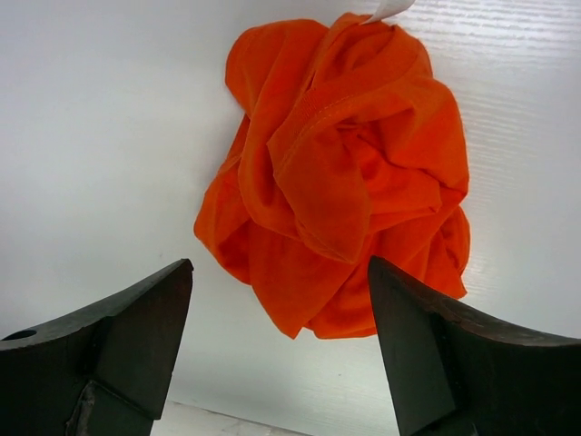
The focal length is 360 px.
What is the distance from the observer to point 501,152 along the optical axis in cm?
26.7

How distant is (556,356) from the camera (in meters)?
0.044

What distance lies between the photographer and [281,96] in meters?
0.211

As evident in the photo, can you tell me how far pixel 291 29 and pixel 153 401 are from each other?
21.1 cm

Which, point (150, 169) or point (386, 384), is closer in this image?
point (150, 169)

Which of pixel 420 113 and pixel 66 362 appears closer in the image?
pixel 66 362

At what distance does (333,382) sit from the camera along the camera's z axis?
0.367m

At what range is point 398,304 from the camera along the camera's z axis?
0.359ft

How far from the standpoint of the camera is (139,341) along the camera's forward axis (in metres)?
0.098

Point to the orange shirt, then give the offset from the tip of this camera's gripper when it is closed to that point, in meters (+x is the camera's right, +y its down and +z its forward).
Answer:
[345,173], offset (0.032, -0.043, 0.029)

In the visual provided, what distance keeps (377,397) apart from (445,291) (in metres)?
0.154

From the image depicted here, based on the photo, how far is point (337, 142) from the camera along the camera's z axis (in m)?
0.180

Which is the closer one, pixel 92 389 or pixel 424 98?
pixel 92 389

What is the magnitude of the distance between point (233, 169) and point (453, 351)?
7.70 inches

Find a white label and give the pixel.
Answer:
(390, 9)

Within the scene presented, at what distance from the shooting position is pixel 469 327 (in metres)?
0.077

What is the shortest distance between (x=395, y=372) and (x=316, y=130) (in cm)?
11.0

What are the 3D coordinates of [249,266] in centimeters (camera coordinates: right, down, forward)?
(-3.2, 3.4, 26.4)

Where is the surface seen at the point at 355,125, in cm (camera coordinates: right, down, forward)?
(3.7, -5.6, 21.1)
